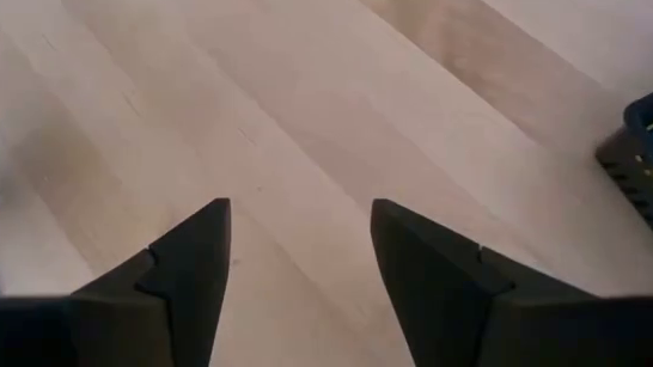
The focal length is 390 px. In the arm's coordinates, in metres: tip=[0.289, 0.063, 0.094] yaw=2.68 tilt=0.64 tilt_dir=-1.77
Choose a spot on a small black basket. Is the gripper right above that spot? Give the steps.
Small black basket: at (626, 151)
Spot straight below the gripper: (328, 233)
Offset right in the image ≈ 0.139 m
Offset up in the image ≈ 0.035 m
Image right, in the arm's axes = (cos(yaw), sin(yaw)) = (cos(2.68), sin(2.68)) = (-0.895, 0.445)
Image up, in the arm's axes = (-sin(yaw), cos(yaw)) = (-0.445, -0.895)
Move = offset right × image right + offset up × image up = 0.139 × (-0.895, 0.445) + 0.035 × (-0.445, -0.895) = (-0.140, 0.031) m
Target = tip + move = (0.289, 0.063) + (-0.140, 0.031) = (0.149, 0.094) m
Length of the move = √((-0.140)² + 0.031²) = 0.143 m
Lined up (within 0.02 m)? 0.143 ≥ 0.02, so no
